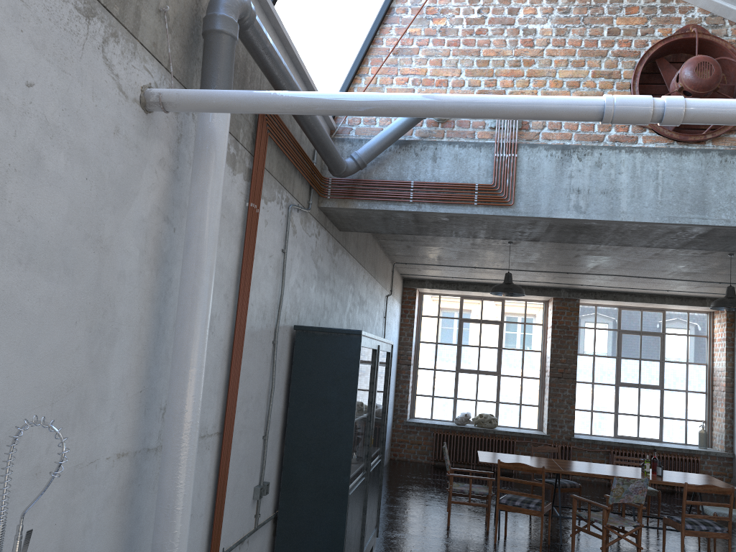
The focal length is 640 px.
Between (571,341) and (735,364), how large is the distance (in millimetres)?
3201

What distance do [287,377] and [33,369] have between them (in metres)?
3.17

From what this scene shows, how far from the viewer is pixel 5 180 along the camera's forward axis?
1.96 m

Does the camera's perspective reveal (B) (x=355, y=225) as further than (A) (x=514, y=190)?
Yes

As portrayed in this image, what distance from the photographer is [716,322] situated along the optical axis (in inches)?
532

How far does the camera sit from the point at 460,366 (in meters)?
14.4

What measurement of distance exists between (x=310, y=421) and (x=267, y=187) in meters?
1.90

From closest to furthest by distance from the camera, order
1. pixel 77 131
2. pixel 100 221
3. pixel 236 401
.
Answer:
1. pixel 77 131
2. pixel 100 221
3. pixel 236 401

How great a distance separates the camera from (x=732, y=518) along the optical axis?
784 cm

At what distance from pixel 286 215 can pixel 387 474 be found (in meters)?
8.07

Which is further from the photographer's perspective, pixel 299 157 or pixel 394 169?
pixel 394 169

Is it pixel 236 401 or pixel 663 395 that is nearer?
pixel 236 401

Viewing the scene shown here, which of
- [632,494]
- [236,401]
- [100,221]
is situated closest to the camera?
[100,221]

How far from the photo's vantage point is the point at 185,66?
10.2 feet

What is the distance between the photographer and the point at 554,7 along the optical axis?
5933 mm

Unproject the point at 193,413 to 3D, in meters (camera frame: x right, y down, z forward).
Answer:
(-0.76, 0.60, 2.77)

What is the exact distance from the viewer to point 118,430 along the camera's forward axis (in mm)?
2701

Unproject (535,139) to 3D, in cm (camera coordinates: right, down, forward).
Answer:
(152, -124, 578)

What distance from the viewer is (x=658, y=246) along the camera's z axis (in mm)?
6384

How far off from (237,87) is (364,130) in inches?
94.4

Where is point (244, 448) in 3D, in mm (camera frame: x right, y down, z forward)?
(-833, 1168, 4306)

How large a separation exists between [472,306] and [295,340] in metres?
9.84

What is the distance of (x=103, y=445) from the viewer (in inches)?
102
